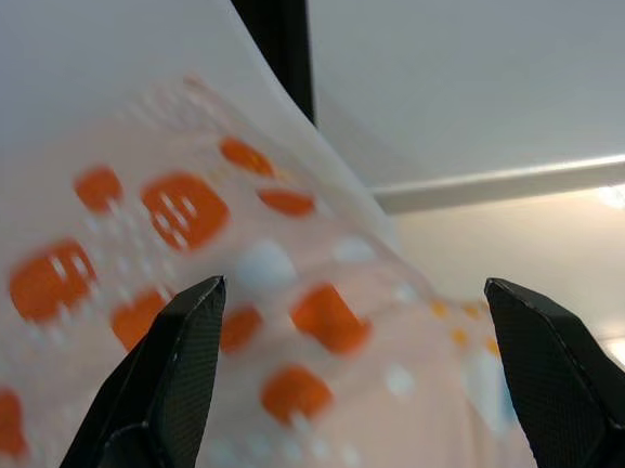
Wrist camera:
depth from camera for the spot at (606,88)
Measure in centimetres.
81.8 centimeters.
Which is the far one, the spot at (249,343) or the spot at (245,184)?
The spot at (245,184).
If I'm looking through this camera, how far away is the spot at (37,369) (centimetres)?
27.1 centimeters.
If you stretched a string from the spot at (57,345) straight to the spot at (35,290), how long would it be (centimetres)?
4.9 centimeters.
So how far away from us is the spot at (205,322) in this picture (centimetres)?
9.5 centimeters.
